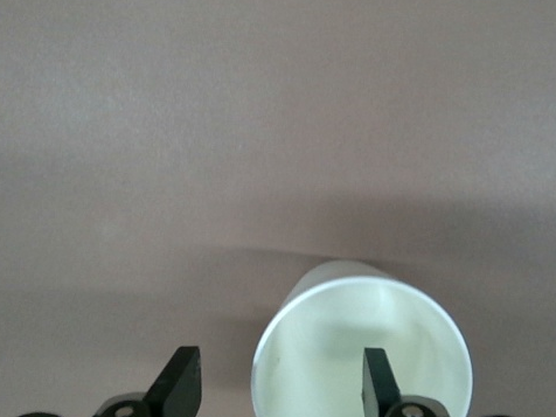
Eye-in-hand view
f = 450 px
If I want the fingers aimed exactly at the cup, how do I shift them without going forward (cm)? Right 3.0cm, up 0.7cm
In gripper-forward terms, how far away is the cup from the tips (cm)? 7.3cm
